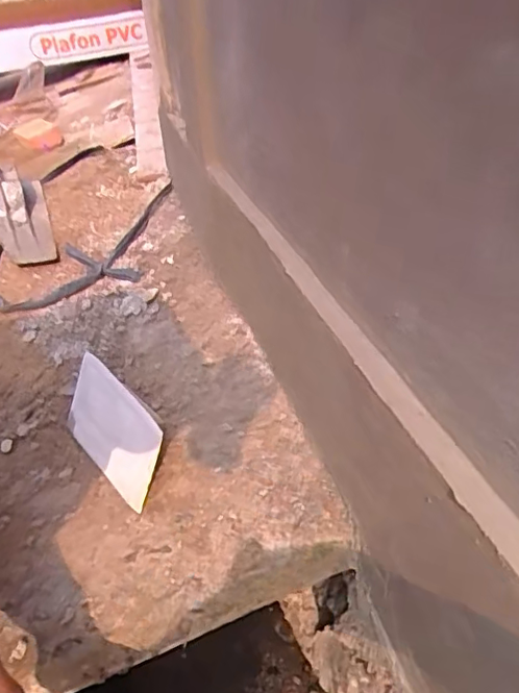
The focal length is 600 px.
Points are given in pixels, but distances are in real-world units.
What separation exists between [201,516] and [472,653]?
237 millimetres

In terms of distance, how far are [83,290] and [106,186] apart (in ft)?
0.983

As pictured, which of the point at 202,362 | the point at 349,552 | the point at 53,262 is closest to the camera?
the point at 349,552

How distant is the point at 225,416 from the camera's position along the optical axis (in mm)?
572

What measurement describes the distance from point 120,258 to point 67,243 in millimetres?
94

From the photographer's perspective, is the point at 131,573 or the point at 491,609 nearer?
the point at 491,609

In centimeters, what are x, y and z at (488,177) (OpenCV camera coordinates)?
(9.6, -7.1, 25.2)

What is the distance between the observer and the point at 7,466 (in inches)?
23.11

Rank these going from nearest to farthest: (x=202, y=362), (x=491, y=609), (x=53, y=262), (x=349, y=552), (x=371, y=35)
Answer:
(x=491, y=609), (x=371, y=35), (x=349, y=552), (x=202, y=362), (x=53, y=262)

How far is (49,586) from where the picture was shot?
47.3 cm

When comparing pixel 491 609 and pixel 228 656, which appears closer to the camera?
pixel 491 609

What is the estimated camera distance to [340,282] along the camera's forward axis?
0.427m

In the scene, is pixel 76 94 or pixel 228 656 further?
pixel 76 94

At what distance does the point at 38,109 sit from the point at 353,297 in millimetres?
1350

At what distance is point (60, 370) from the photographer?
67.6 centimetres

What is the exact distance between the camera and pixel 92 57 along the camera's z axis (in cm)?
173.7

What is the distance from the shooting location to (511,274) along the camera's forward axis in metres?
0.249

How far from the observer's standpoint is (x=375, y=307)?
0.373 metres

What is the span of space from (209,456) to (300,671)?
1.550ft

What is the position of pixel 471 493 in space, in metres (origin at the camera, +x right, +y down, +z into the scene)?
(0.100, 0.069, 0.283)

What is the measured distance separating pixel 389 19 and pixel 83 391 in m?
0.426

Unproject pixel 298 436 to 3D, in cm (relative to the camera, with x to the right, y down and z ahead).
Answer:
(3.4, 7.9, 52.5)

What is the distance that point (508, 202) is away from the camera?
0.241 m
